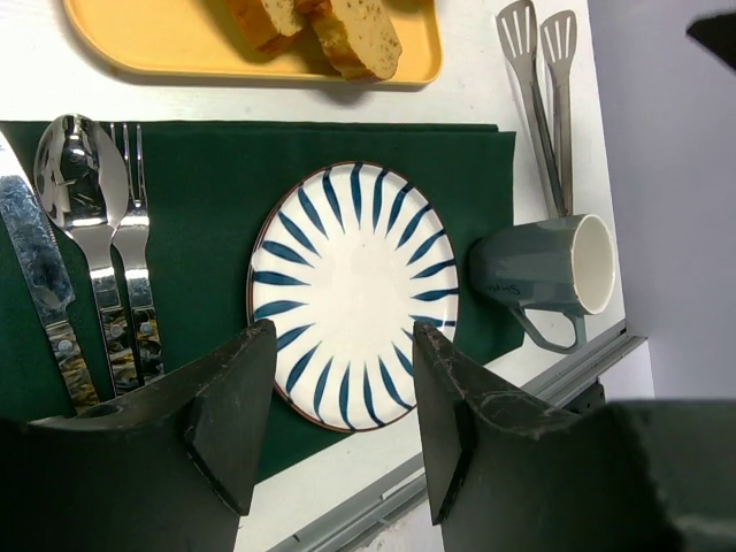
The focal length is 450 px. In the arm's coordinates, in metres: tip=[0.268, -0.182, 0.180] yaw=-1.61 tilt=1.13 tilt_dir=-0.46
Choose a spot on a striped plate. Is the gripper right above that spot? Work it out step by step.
Striped plate: at (355, 292)
Where the gripper would land: (182, 324)
Gap right in the image ≈ 0.130 m
Gap up in the image ≈ 0.023 m
Image right, in the arm's axes = (cos(yaw), sin(yaw)) = (cos(-1.61), sin(-1.61)) = (-0.039, -0.999)
Image up, in the arm's axes = (-sin(yaw), cos(yaw)) = (0.999, -0.039)
Move = gap right × image right + gap up × image up = 0.130 × (-0.039, -0.999) + 0.023 × (0.999, -0.039) = (0.018, -0.131) m
Goal = tip + move = (0.268, -0.182) + (0.018, -0.131) = (0.286, -0.313) m
Length of the move = √(0.018² + (-0.131)²) = 0.132 m
Lined up (within 0.02 m)? 0.132 ≥ 0.02, so no
